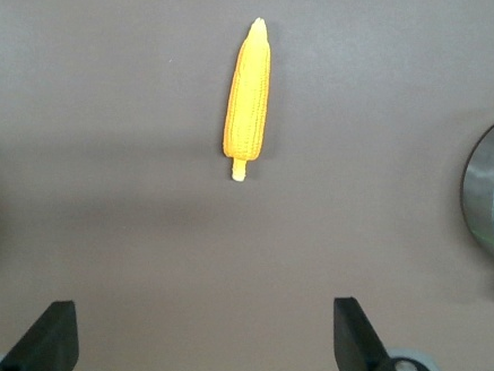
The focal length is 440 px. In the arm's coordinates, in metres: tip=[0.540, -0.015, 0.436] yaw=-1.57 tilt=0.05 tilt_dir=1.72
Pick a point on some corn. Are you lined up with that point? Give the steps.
Corn: at (250, 97)
Going straight down, the gripper lands at: (240, 153)
Error right in the image ≈ 0.012 m
Error up in the image ≈ 0.070 m
Image right, in the arm's axes = (cos(yaw), sin(yaw)) = (cos(-1.57), sin(-1.57)) = (0.001, -1.000)
Image up, in the arm's axes = (-sin(yaw), cos(yaw)) = (1.000, 0.001)
Move = error right * image right + error up * image up = 0.012 * (0.001, -1.000) + 0.070 * (1.000, 0.001) = (0.070, -0.012) m
Goal = tip + move = (0.540, -0.015) + (0.070, -0.012) = (0.610, -0.027) m
Length of the move = sqrt(0.070^2 + (-0.012)^2) = 0.071 m
Lined up (within 0.02 m)? 0.071 >= 0.02, so no
